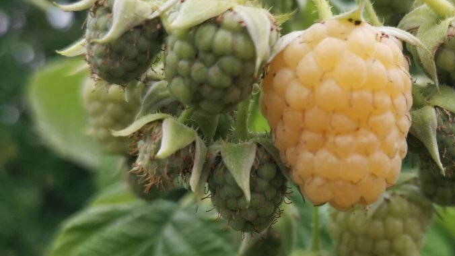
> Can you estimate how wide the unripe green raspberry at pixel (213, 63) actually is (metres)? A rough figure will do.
The unripe green raspberry at pixel (213, 63): about 0.01 m.
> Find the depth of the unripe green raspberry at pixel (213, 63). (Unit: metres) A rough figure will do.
Approximately 0.13 m.
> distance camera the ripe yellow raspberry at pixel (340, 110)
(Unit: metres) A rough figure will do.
Its depth is about 0.14 m.
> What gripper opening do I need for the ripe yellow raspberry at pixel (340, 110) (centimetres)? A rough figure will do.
2 cm wide.
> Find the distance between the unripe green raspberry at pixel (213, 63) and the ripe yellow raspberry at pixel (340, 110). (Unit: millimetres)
Roughly 17 mm in a straight line.
